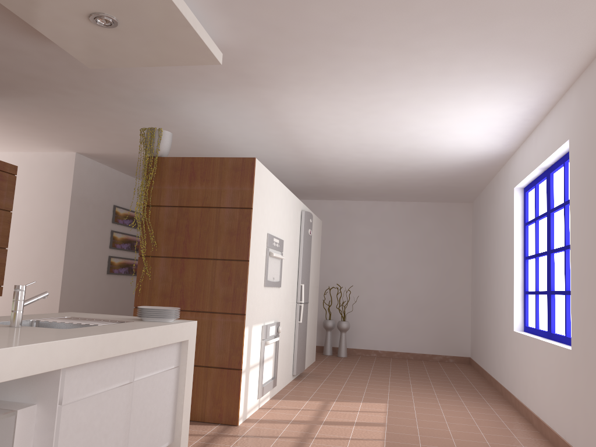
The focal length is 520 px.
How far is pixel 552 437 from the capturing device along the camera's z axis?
3724mm

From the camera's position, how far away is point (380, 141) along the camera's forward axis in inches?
201

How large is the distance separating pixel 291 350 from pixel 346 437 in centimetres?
204

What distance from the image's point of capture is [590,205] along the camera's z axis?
10.3ft

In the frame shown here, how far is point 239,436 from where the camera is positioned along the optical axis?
3.50m

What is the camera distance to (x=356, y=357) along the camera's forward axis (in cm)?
792

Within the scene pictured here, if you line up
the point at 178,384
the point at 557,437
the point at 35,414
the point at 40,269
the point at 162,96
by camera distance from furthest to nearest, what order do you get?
1. the point at 40,269
2. the point at 162,96
3. the point at 557,437
4. the point at 178,384
5. the point at 35,414

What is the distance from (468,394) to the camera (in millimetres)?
5445

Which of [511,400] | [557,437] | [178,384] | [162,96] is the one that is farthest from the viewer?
[511,400]

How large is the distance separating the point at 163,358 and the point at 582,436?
2563mm

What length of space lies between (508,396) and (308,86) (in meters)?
3.68

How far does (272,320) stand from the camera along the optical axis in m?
4.71

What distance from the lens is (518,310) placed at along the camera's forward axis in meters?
5.09

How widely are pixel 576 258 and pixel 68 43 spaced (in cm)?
342

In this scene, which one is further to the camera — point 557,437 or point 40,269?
point 40,269

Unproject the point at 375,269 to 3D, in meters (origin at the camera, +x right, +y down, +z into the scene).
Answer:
(1.26, 0.74, 8.36)

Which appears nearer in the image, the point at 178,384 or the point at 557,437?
the point at 178,384

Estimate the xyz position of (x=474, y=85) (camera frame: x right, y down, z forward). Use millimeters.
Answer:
(1243, -972, 3631)

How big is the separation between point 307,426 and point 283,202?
6.82 ft

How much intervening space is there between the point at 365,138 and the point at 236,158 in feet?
5.12

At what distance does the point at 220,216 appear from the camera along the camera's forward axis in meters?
3.97

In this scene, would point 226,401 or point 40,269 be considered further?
point 40,269

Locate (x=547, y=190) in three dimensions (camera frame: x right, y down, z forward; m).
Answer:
(2.13, -0.29, 4.41)
